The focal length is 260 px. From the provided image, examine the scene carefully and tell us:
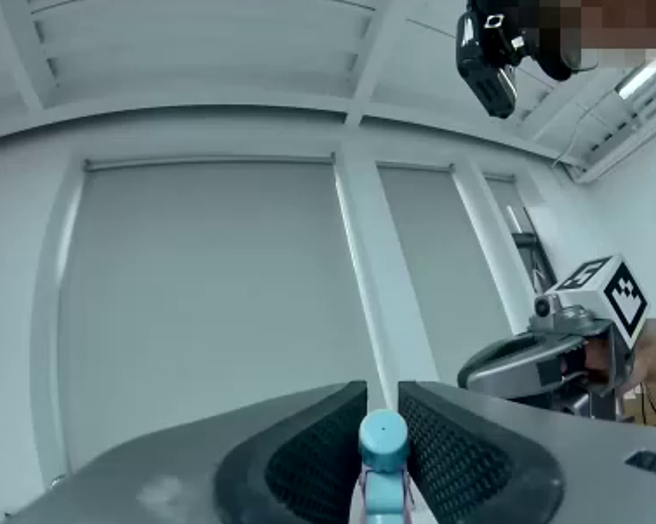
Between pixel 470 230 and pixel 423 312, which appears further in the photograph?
pixel 470 230

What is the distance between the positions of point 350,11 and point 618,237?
3395 millimetres

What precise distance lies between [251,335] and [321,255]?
0.52 meters

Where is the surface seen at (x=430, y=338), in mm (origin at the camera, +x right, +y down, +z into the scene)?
(537, 415, 1299)

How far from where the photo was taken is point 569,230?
1.70 m

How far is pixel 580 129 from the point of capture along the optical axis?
172.1 cm

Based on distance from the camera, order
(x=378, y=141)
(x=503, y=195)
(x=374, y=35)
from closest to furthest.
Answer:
(x=374, y=35) → (x=378, y=141) → (x=503, y=195)

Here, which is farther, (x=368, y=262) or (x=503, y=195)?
(x=503, y=195)

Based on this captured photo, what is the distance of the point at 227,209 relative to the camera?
4.425 ft

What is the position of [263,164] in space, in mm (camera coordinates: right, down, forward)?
(-387, -566, 1497)

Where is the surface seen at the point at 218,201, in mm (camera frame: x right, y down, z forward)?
(-584, -316, 1357)

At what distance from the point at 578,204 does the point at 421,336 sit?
2.50 metres

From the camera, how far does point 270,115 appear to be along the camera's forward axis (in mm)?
1412

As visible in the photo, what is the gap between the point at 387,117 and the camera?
1484 millimetres

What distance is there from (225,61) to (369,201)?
1.09 m

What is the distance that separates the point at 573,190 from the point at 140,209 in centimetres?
372.8

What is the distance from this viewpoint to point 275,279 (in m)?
1.27

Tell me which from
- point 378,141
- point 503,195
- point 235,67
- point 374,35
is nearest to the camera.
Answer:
point 374,35

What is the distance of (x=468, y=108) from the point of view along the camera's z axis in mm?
1600

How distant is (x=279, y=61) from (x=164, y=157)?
0.82m

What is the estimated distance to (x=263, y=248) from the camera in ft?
4.31

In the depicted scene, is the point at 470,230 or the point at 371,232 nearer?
the point at 371,232

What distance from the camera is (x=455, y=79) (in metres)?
1.38
